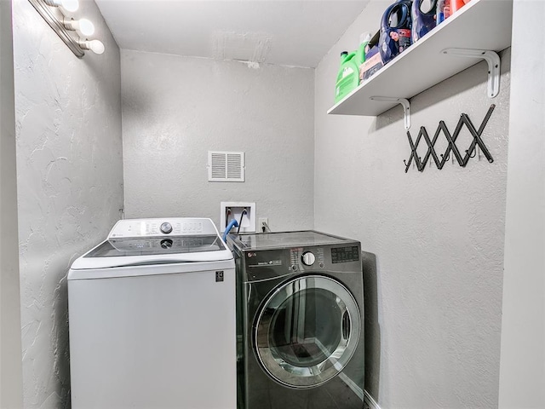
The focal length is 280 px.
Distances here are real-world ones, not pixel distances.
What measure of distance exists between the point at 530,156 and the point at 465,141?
63 centimetres

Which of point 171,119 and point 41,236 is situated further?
point 171,119

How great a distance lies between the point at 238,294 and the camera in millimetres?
1708

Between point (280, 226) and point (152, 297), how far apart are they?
1319mm

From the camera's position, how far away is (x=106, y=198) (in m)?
1.76

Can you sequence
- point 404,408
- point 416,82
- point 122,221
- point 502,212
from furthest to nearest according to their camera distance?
1. point 122,221
2. point 404,408
3. point 416,82
4. point 502,212

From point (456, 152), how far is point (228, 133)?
1.66m

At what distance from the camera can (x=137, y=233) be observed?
6.04 ft

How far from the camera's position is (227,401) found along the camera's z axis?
1.38 meters

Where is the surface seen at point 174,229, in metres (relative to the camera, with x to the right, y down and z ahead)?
(-0.67, 0.17, 1.92)

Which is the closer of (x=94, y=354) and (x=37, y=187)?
(x=37, y=187)

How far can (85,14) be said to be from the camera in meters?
1.45

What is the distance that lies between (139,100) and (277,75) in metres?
1.12

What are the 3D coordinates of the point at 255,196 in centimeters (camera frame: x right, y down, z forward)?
(-15, -7, 236)

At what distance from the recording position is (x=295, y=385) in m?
1.51

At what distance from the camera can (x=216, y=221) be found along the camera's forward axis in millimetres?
2301

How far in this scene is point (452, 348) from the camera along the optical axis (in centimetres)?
110

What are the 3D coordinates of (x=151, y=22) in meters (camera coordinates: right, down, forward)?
(-0.77, -1.15, 1.79)

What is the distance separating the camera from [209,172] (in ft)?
7.44

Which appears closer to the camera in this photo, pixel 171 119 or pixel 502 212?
pixel 502 212

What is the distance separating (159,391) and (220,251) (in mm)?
676

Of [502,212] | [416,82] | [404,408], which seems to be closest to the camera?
[502,212]

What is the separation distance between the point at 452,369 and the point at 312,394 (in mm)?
753
